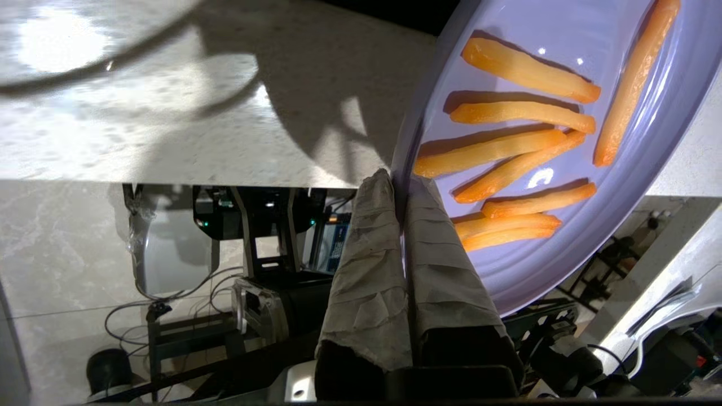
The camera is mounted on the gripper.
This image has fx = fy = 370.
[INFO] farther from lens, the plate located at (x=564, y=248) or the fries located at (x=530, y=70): The plate
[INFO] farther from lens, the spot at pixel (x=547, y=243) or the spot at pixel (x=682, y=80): The spot at pixel (x=547, y=243)
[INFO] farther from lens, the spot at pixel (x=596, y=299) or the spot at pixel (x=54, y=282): The spot at pixel (x=596, y=299)
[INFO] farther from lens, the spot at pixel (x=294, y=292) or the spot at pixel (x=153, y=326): The spot at pixel (x=153, y=326)
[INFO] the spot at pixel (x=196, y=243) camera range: 0.89 metres
